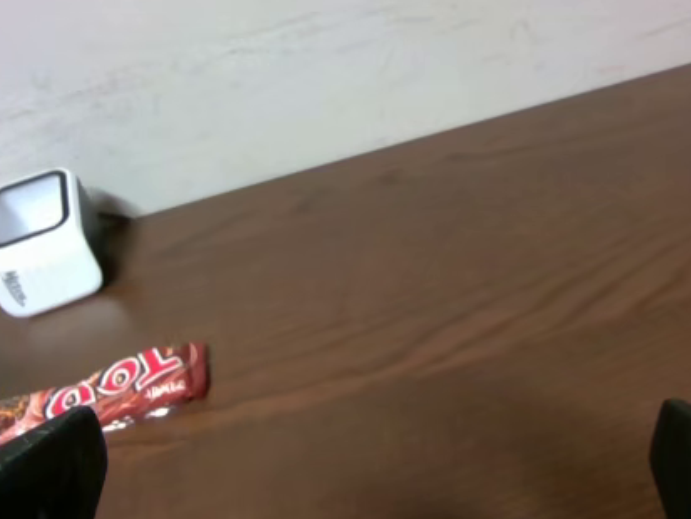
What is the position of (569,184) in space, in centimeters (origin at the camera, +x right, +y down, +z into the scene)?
(18.8, -6.3, 44.6)

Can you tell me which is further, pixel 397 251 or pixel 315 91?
pixel 315 91

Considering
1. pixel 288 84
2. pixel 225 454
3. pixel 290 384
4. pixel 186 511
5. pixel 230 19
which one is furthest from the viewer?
pixel 288 84

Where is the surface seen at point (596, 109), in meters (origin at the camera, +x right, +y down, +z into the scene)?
(0.263, -0.157, 0.553)

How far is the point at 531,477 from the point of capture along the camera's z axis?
0.808ft

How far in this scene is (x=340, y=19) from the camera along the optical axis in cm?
53.2

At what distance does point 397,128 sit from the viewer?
1.956 feet

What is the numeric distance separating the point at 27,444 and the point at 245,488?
0.739 feet

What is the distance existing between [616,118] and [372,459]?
1.412 feet

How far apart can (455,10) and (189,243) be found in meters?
0.352

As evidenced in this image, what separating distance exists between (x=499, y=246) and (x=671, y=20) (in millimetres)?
390

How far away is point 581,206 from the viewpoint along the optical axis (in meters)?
0.416

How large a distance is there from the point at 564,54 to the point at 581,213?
25.9 centimetres

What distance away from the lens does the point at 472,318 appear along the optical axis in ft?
1.130

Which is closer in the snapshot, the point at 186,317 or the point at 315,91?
the point at 186,317

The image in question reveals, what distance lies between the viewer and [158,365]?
13.82 inches

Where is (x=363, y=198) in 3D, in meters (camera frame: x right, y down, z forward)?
(0.018, -0.058, 0.518)

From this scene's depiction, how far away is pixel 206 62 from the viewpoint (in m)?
0.538

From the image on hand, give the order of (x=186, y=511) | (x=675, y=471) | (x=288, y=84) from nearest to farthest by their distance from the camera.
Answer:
(x=675, y=471) < (x=186, y=511) < (x=288, y=84)

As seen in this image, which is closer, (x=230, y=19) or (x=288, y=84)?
(x=230, y=19)

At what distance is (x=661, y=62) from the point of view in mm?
596

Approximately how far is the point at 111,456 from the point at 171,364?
0.062m

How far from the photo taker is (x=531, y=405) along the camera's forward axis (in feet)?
0.914
